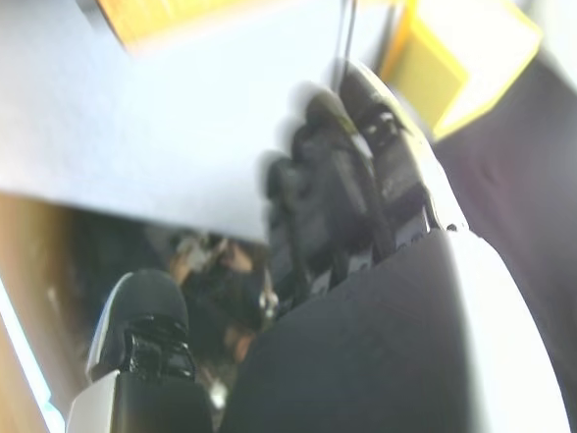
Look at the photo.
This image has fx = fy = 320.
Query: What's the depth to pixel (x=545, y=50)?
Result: Approximately 48.9 centimeters.
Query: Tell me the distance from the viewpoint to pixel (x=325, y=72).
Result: Approximately 34.0 centimeters.
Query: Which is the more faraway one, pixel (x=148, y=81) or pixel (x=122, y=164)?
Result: Pixel (x=122, y=164).
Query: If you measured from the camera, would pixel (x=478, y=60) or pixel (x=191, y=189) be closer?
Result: Pixel (x=478, y=60).
